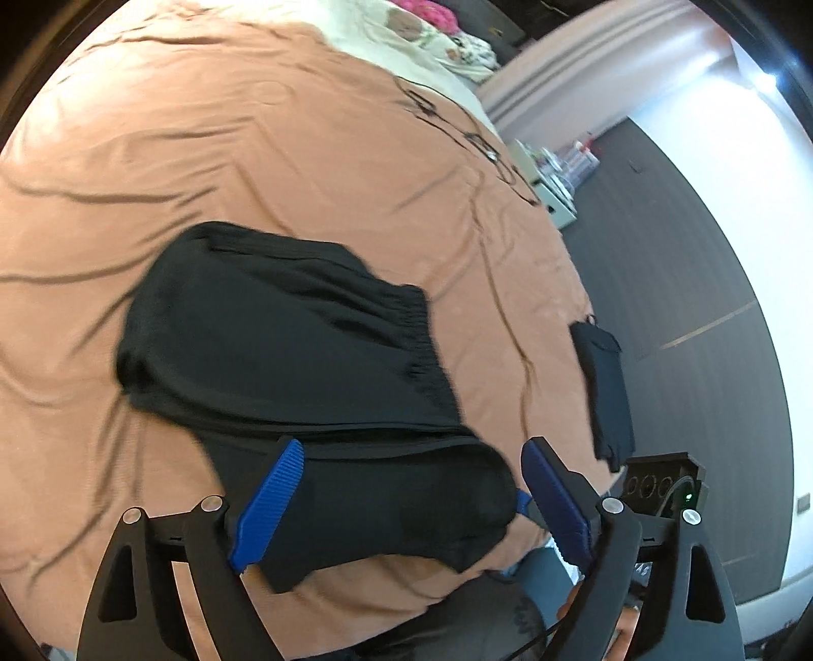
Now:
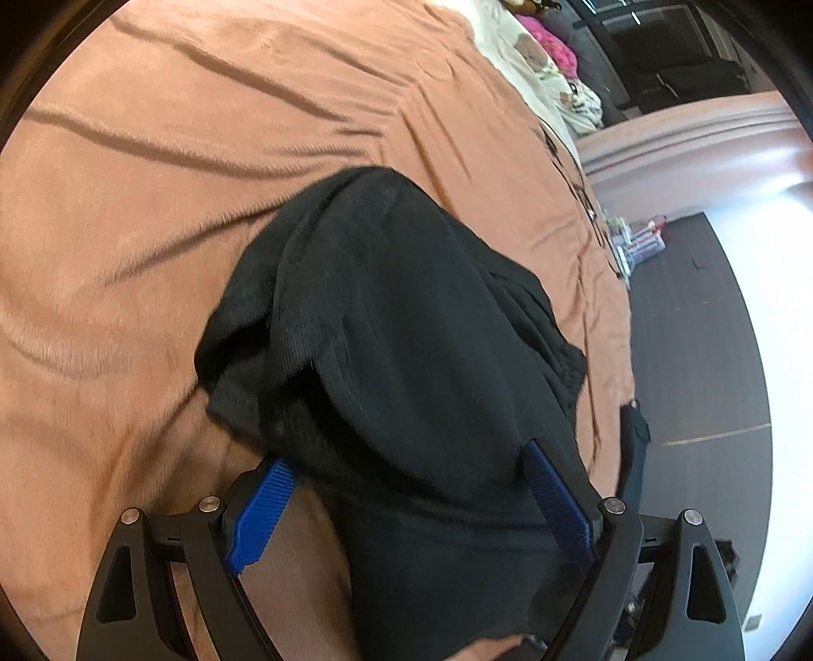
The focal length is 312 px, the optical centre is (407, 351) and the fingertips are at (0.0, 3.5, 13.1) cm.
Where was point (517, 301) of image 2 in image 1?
[311, 272]
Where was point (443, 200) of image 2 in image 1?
[271, 219]
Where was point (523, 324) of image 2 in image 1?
[319, 288]
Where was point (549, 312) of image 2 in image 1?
[356, 268]
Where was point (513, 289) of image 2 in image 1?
[308, 264]
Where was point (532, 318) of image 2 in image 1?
[331, 279]
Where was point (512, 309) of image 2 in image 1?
[302, 282]
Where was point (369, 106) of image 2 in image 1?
[203, 169]
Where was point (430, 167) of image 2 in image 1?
[257, 195]
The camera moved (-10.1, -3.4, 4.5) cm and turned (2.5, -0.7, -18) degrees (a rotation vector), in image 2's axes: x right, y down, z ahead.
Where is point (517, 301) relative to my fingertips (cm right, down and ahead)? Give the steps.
Match in image 1: (311, 272)
Lens distortion: small
Corrected for the turn = (311, 272) rotated by (-2.5, 0.7, 18) degrees = (343, 262)
Parallax in x = 343 - 517 = -174 px
Pixels from centre = 343 - 407 = -64 px
Depth = (focal length * move right - pixels from centre * move ahead) / parallax = (312 * (-10.1) - (-64) * 4.5) / (-174) = (-3151.2 - (-288)) / (-174) = -2863.2 / (-174) = 16.5 cm
Right of the camera: about 6.1 cm
Down from the camera: about -2.8 cm
Offset = (right, down, depth) - fingertips = (6.1, -2.8, 16.5) - (0.0, 3.5, 13.1) = (6.1, -6.3, 3.4) cm
Between the fingers? no
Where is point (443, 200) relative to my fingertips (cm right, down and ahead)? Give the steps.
Match in image 1: (271, 219)
Lens distortion: too large to triangulate
Estimated depth: about 20.5 cm
Right of the camera: about 2.6 cm
Down from the camera: about -10.9 cm
Offset = (right, down, depth) - fingertips = (2.6, -10.9, 20.5) - (0.0, 3.5, 13.1) = (2.6, -14.4, 7.4) cm
Between the fingers? no
